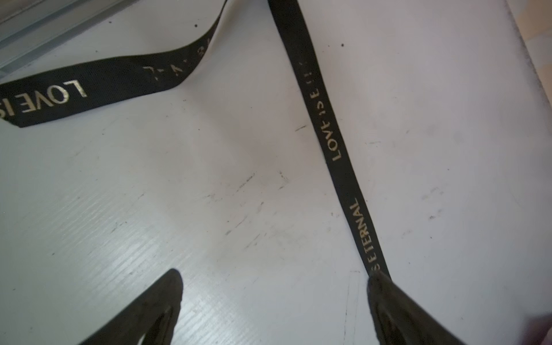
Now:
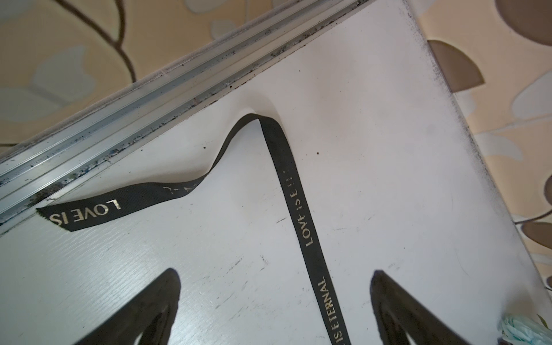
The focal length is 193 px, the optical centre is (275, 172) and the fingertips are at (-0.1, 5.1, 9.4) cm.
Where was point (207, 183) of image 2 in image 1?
[204, 74]
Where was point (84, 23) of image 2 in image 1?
out of view
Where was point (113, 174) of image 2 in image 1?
[73, 52]
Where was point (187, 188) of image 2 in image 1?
[176, 67]
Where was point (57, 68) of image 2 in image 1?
out of view
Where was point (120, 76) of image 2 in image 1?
out of view
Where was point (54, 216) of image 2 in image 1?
out of view
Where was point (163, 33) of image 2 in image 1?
out of view
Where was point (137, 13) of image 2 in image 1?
out of view
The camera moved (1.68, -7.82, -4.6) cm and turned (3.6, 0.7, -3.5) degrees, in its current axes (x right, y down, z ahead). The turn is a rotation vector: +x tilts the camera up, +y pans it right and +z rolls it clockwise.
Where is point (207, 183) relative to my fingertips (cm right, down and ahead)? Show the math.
In image 1: (204, 74)
Lens distortion: small
Without the rotation = (204, 74) rotated by (-3.6, -0.7, 3.5) degrees = (209, 84)
Parallax in y = 84 - 183 = -99 px
Pixels from centre = 84 - 172 = -88 px
Depth = (focal length × move down - pixels from centre × move ahead) / parallax = (193 × (-7.82) - (-88) × (-4.6)) / (-99) = (-1509.26 - 404.8) / (-99) = -1914.06 / (-99) = 19.3 cm
Right of the camera = (x - centre x) × depth / focal length = (207 - 275) × 19.3 / 193 = -6.8 cm
Down from the camera = (y - centre y) × depth / focal length = (183 - 172) × 19.3 / 193 = 1.1 cm
From the fingertips = (right, down, depth) - fingertips = (-6.8, 1.1, 19.3) - (-0.1, 5.1, 9.4) = (-6.7, -4.0, 9.9) cm
Between the fingers? no
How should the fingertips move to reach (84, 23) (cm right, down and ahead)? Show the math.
In image 1: out of view, so can't triangulate
Depth by eye ≈ 14.2 cm
Right of the camera ≈ -14.1 cm
Down from the camera ≈ -10.3 cm
From the fingertips = (right, down, depth) - fingertips = (-14.1, -10.3, 14.2) - (-0.1, 5.1, 9.4) = (-14.0, -15.4, 4.8) cm
Between the fingers? no
